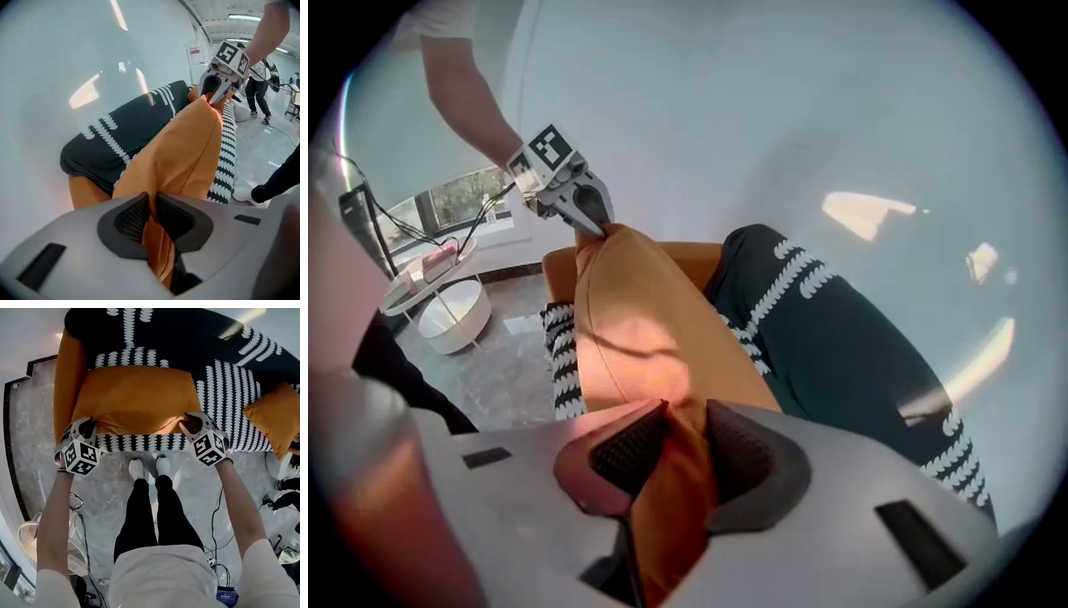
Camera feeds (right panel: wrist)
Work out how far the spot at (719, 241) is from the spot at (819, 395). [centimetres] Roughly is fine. 65 centimetres
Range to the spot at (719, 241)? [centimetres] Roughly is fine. 72 centimetres
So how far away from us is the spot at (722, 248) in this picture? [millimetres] 598 millimetres
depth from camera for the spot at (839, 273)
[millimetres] 369 millimetres
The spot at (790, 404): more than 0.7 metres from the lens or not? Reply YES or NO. NO
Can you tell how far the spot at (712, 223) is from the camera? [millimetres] 738 millimetres
